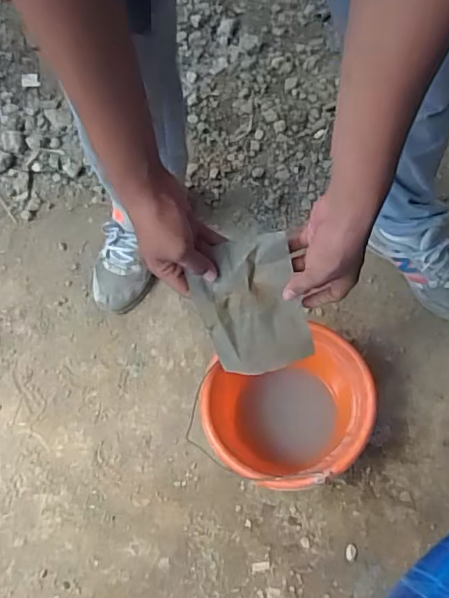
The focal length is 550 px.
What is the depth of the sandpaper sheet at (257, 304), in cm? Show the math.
Edge pixels: (237, 233), (272, 372)
Physical size ≈ 15.7 cm
Apparent size = √((272 − 237)² + (372 − 233)²) = 143 px
Depth = focal length × physical size ÷ apparent size = 550 × 15.7 ÷ 143 = 60.4 cm
